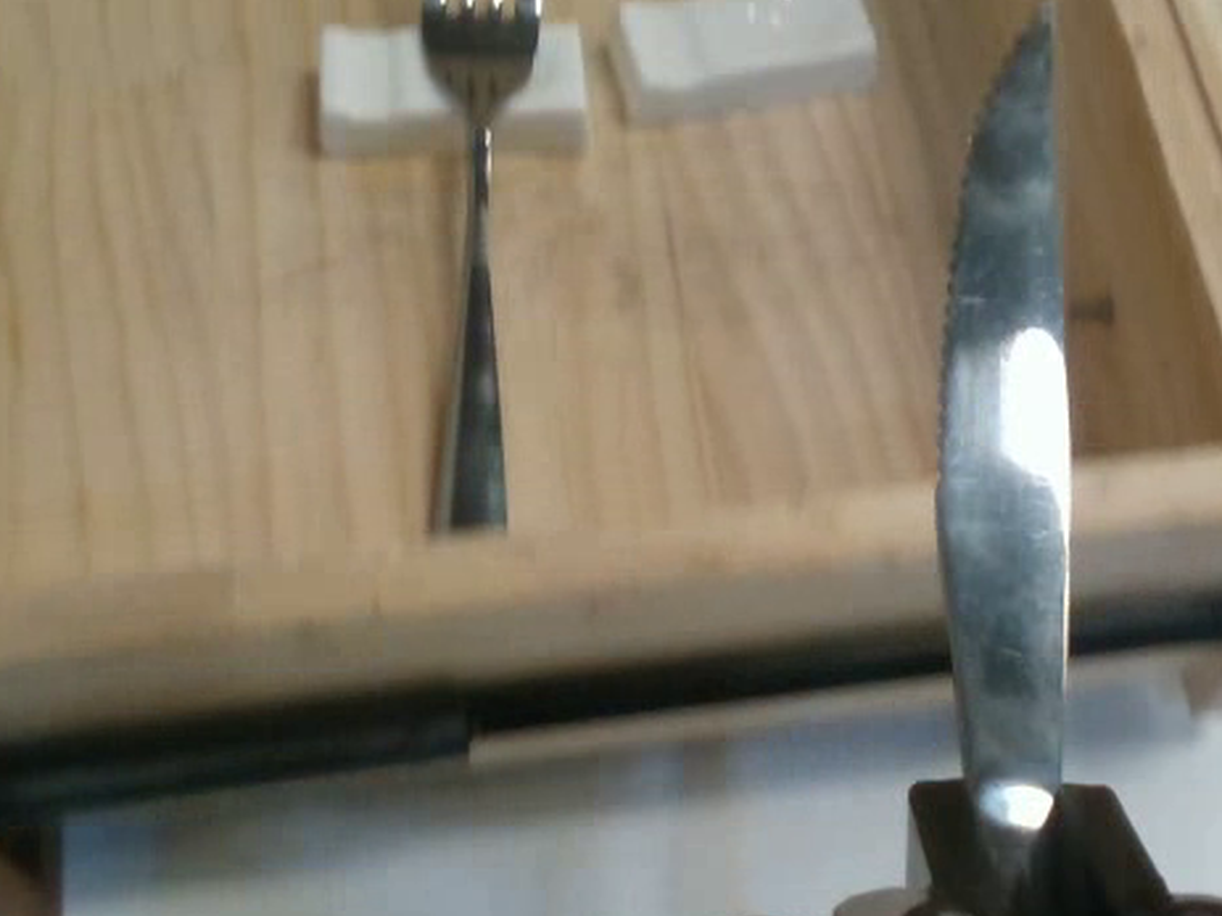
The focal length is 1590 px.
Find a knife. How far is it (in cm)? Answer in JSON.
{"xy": [1004, 489], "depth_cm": 17.7}
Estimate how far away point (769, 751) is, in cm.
42.6
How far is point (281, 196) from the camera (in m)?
0.443
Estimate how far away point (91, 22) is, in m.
0.461
